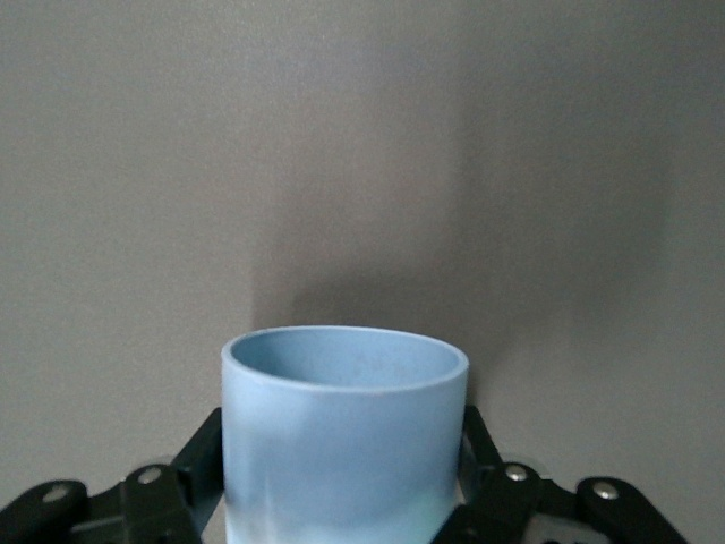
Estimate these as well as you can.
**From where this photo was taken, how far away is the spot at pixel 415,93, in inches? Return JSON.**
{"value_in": 6.8}

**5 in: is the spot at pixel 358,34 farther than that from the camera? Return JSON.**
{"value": true}

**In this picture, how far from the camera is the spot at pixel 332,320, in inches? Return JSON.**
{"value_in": 6.9}

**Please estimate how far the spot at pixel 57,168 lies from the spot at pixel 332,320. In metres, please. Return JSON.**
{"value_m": 0.130}

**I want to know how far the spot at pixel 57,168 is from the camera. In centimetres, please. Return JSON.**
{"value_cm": 17.9}

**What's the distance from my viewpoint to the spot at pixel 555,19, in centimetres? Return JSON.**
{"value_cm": 16.9}

